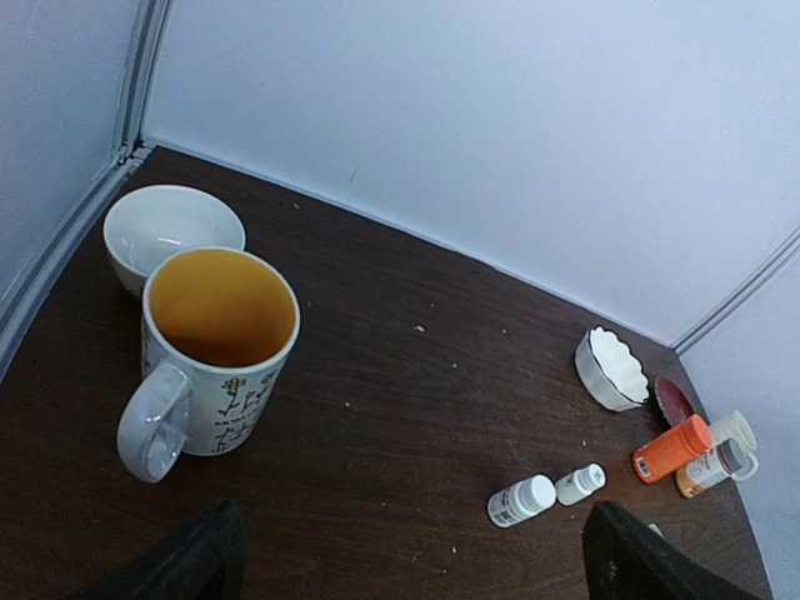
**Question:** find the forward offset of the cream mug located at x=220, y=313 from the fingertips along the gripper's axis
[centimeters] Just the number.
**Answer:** 16.7

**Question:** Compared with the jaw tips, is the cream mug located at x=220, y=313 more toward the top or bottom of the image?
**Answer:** top

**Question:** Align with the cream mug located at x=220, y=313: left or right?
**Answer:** left

